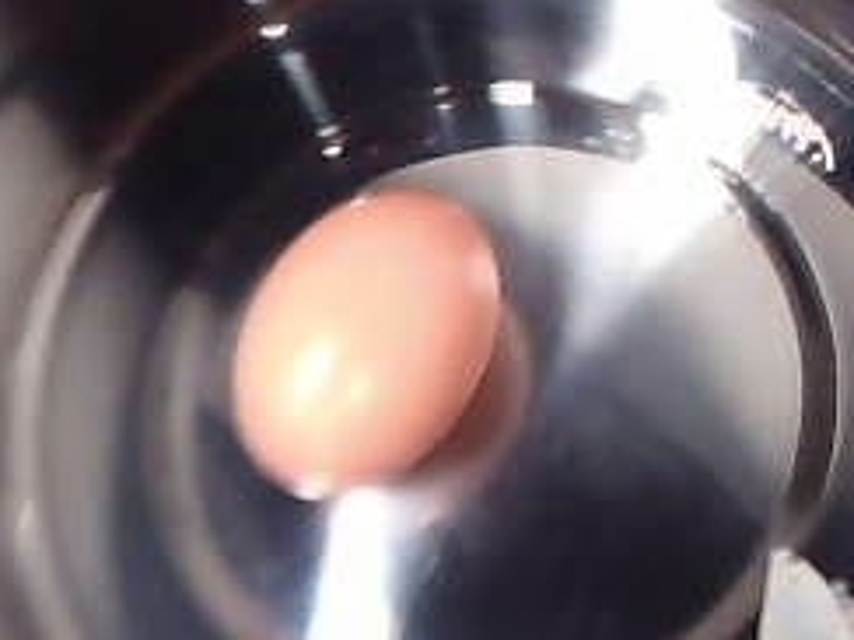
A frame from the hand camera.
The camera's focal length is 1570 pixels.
### Quick check: width of the brown egg? (Unit: inches) Number only.
1.7

### Depth to the brown egg, please. (Unit: inches) Number only.
10.7

